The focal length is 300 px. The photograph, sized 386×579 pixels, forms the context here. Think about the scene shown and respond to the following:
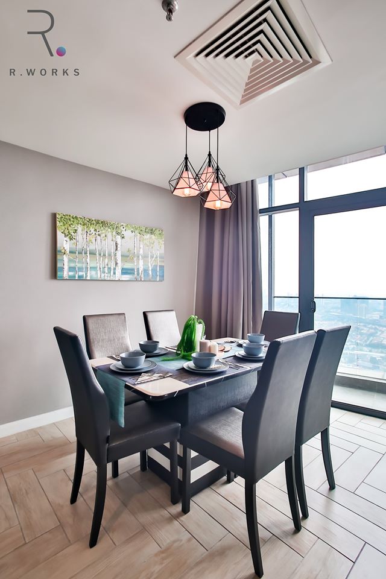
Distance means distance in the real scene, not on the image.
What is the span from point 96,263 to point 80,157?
1.03 m

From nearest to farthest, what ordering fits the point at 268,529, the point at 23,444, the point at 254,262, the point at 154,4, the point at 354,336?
the point at 154,4 → the point at 268,529 → the point at 23,444 → the point at 354,336 → the point at 254,262

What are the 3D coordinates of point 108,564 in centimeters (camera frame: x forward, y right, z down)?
(140, -39, 126)

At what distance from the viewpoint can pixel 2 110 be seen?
2113mm

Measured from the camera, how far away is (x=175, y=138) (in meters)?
2.58

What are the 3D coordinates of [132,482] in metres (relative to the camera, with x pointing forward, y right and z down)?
(1.99, -0.40, 1.26)

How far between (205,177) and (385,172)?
1911 mm

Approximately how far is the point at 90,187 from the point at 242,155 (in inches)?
62.4

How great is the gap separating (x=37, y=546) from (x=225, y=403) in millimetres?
1283

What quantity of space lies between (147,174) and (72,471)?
2.89 m

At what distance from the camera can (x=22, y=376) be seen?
275 centimetres

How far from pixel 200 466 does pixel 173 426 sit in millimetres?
381

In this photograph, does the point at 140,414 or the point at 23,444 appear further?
the point at 23,444

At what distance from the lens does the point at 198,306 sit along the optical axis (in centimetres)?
424

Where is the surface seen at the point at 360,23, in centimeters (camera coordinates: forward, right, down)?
(142, 78, -124)

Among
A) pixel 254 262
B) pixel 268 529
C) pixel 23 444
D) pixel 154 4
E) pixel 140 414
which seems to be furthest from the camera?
pixel 254 262

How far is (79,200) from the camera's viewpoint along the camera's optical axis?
311 cm

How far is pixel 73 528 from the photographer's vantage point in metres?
1.61

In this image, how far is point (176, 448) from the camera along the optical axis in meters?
1.81

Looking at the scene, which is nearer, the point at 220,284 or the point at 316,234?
the point at 316,234

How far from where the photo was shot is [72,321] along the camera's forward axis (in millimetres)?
3062

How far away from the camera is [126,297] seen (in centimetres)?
351

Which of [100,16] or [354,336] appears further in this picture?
[354,336]
